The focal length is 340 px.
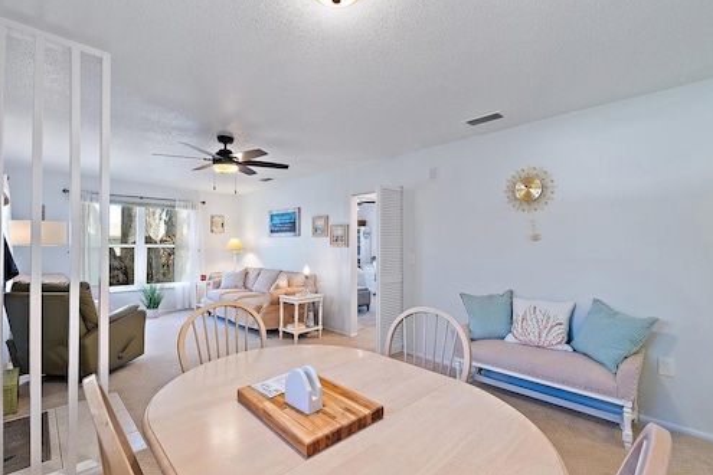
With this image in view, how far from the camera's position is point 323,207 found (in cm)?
541

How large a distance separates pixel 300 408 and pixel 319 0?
1.71 m

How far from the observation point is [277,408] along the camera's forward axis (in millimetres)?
1127

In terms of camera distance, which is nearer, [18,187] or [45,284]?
[45,284]

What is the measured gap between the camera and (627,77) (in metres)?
2.33

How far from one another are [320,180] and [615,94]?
12.5 ft

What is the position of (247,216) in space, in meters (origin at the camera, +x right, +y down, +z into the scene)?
(-2.32, -0.41, 7.20)

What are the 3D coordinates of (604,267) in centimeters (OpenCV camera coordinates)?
(201, 25, 272)

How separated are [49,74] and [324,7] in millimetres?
2062

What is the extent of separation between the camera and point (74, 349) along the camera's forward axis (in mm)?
1845

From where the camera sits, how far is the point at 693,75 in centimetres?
230

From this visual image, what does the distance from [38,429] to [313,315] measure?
3.54 m

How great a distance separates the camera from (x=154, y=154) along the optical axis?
4.24 meters

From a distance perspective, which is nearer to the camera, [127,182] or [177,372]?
[177,372]

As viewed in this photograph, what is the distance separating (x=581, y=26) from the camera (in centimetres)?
182

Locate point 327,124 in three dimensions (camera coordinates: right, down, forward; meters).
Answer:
(-0.27, -1.05, 3.25)

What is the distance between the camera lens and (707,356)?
89.6 inches

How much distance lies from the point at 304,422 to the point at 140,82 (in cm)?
259

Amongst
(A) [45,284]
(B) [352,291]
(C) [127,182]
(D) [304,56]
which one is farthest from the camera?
(C) [127,182]

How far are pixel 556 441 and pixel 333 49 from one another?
2.88m

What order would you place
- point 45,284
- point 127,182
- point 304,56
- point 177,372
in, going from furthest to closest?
point 127,182 > point 177,372 > point 45,284 > point 304,56

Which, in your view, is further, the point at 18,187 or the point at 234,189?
the point at 234,189

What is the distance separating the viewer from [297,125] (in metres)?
3.30
